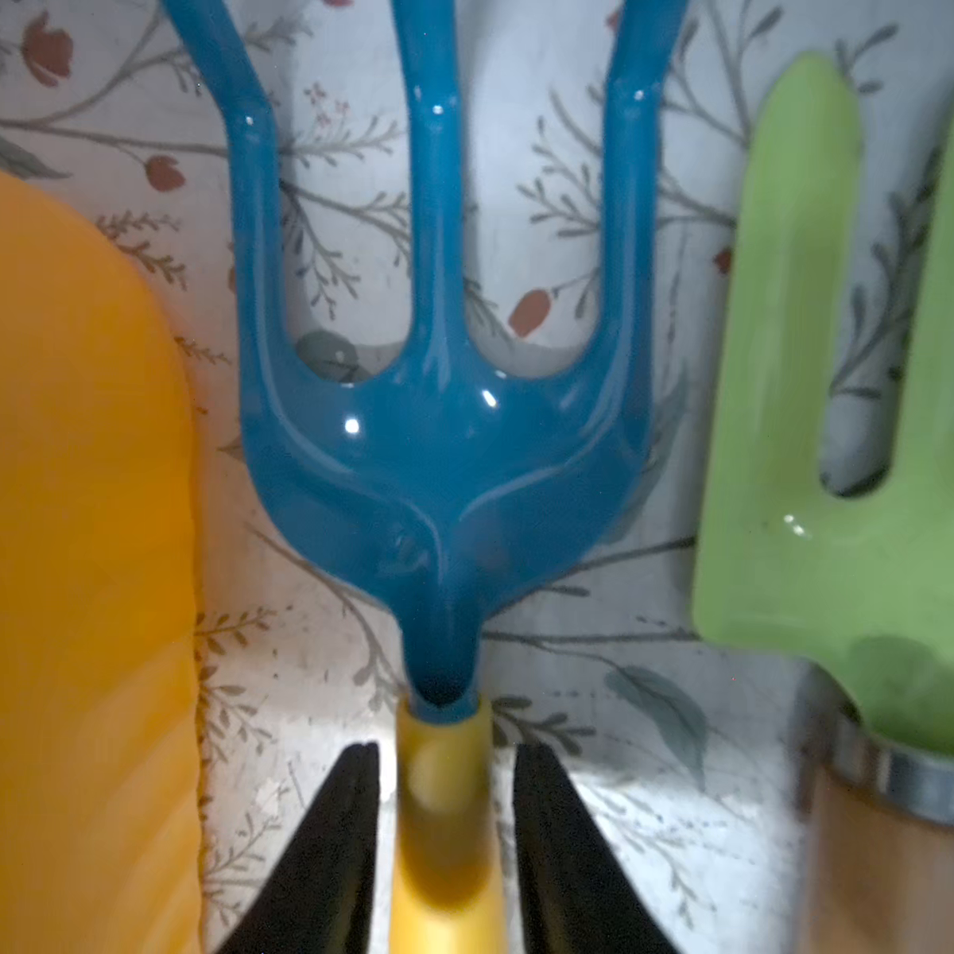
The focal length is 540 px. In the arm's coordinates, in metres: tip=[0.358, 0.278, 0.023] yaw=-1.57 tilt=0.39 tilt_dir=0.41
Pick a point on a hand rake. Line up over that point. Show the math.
Hand rake: at (444, 498)
Where the gripper would land: (457, 774)
Error right in the image ~ -0.003 m
Error up in the image ~ 0.046 m
Image right, in the arm's axes = (cos(yaw), sin(yaw)) = (cos(-1.57), sin(-1.57)) = (0.001, -1.000)
Image up, in the arm's axes = (-sin(yaw), cos(yaw)) = (1.000, 0.001)
Move = error right * image right + error up * image up = -0.003 * (0.001, -1.000) + 0.046 * (1.000, 0.001) = (0.046, 0.003) m
Target = tip + move = (0.358, 0.278) + (0.046, 0.003) = (0.404, 0.281) m
Distance to move = sqrt(0.046**2 + 0.003**2) = 0.046 m
Already lined up (within 0.02 m)? 0.046 >= 0.02, so no
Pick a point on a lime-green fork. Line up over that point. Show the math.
Lime-green fork: at (936, 535)
Where the gripper would land: (457, 774)
Error right in the image ~ 0.077 m
Error up in the image ~ 0.042 m
Image right, in the arm's axes = (cos(yaw), sin(yaw)) = (cos(-1.57), sin(-1.57)) = (0.001, -1.000)
Image up, in the arm's axes = (-sin(yaw), cos(yaw)) = (1.000, 0.001)
Move = error right * image right + error up * image up = 0.077 * (0.001, -1.000) + 0.042 * (1.000, 0.001) = (0.042, -0.077) m
Target = tip + move = (0.358, 0.278) + (0.042, -0.077) = (0.400, 0.201) m
Distance to move = sqrt(0.042**2 + (-0.077)**2) = 0.088 m
Already lined up (within 0.02 m)? 0.088 >= 0.02, so no
